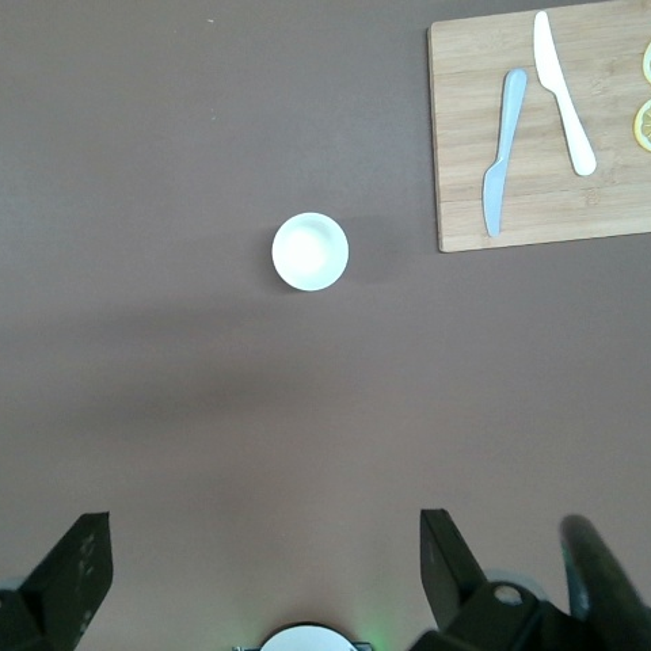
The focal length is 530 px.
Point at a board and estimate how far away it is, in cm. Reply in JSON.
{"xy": [606, 190], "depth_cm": 57.6}
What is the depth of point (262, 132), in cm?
57.9
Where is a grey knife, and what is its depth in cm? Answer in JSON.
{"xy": [503, 151], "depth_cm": 56.6}
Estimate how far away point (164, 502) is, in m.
0.667
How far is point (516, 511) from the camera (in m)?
0.662
